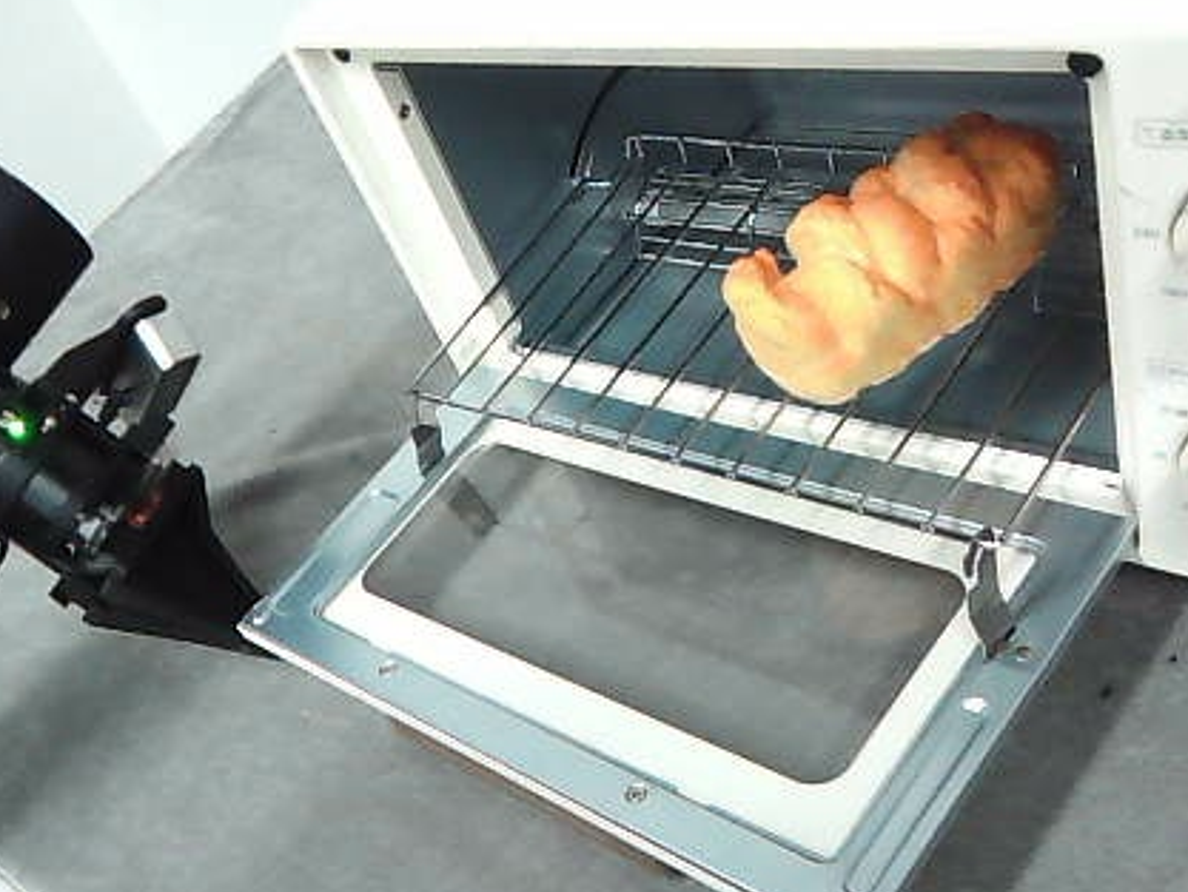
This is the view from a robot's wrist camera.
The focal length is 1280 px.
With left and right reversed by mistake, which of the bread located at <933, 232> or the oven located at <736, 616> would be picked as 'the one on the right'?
the oven

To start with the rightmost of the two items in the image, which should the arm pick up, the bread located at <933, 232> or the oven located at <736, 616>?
the bread

